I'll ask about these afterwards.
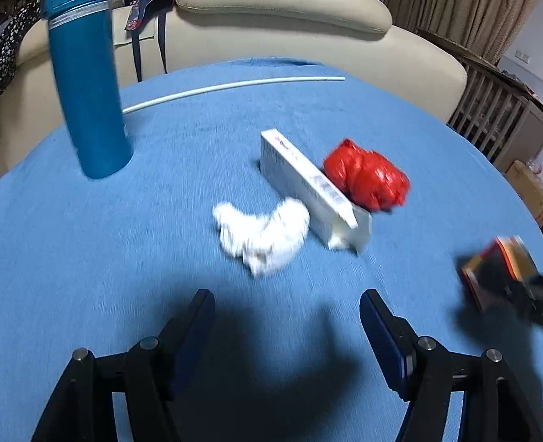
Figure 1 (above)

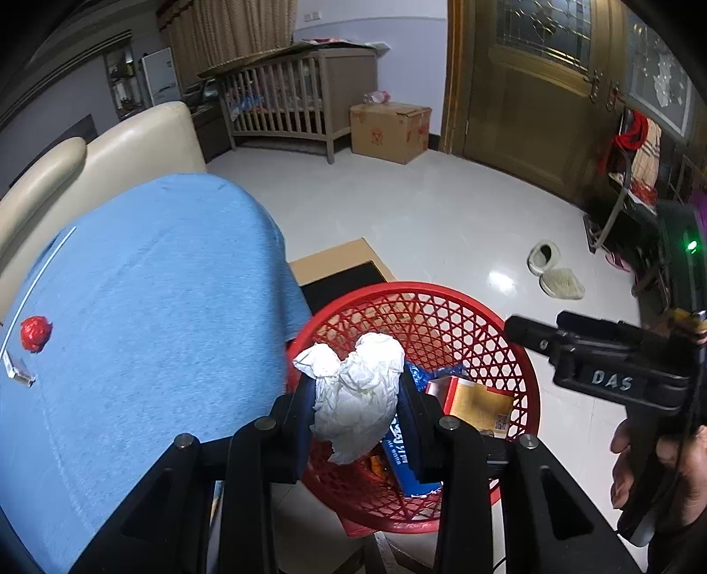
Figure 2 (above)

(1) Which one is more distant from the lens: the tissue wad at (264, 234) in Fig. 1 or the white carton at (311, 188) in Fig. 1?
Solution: I'd go with the white carton.
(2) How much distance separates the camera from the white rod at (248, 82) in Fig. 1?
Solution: Somewhere near 39.8cm.
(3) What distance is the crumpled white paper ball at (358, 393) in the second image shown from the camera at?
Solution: Its depth is about 9.8cm.
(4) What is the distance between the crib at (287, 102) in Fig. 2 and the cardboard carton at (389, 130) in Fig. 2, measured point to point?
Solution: It's about 76.3cm.
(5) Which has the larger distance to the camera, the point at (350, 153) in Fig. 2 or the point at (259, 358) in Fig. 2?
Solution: The point at (350, 153) in Fig. 2, by depth.
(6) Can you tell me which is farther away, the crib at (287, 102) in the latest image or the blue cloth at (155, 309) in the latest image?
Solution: That would be the crib.
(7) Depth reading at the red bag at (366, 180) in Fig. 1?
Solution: Maybe 20.2cm.
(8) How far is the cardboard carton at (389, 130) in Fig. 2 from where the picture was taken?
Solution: About 154.8cm.
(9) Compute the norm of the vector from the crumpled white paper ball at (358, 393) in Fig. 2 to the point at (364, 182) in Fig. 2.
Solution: Looks like 164.6cm.
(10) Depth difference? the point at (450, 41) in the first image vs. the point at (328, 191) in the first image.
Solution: Approximately 110.6cm.
